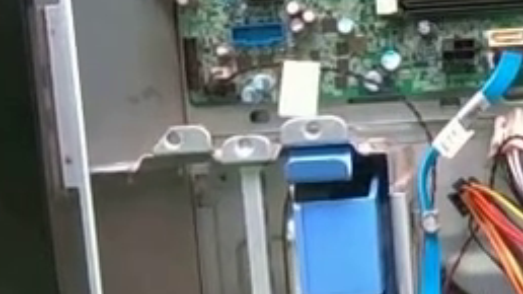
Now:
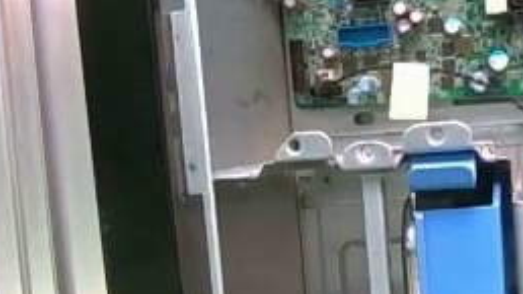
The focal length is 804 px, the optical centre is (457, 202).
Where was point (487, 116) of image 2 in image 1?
[380, 115]
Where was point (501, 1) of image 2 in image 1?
[392, 2]
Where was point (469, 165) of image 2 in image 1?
[345, 158]
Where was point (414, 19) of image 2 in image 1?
[307, 18]
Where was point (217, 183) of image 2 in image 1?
[95, 177]
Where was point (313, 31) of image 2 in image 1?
[207, 29]
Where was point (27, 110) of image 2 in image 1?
out of view
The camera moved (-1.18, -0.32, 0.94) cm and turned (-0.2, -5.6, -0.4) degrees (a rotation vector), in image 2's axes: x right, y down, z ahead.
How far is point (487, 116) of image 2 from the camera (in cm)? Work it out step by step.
Same point in image 1: (380, 115)
Lens distortion: small
Corrected for the turn = (380, 115) rotated by (0.2, 5.6, 0.4) degrees = (459, 112)
Parallax in x = 459 - 487 = -28 px
Pixels from centre = 459 - 457 = 2 px
Depth = (focal length * move right - pixels from centre * move ahead) / parallax = (804 * (-1.18) - 2 * 0.94) / (-28) = (-948.72 - 1.88) / (-28) = -950.6 / (-28) = 34.0 cm
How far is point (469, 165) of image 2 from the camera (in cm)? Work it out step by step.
Same point in image 1: (345, 158)
Lens distortion: small
Corrected for the turn = (345, 158) rotated by (0.2, 5.6, 0.4) degrees = (425, 155)
Parallax in x = 425 - 469 = -44 px
Pixels from centre = 425 - 457 = -32 px
Depth = (focal length * move right - pixels from centre * move ahead) / parallax = (804 * (-1.18) - (-32) * 0.94) / (-44) = (-948.72 - (-30.08)) / (-44) = -918.64 / (-44) = 20.9 cm
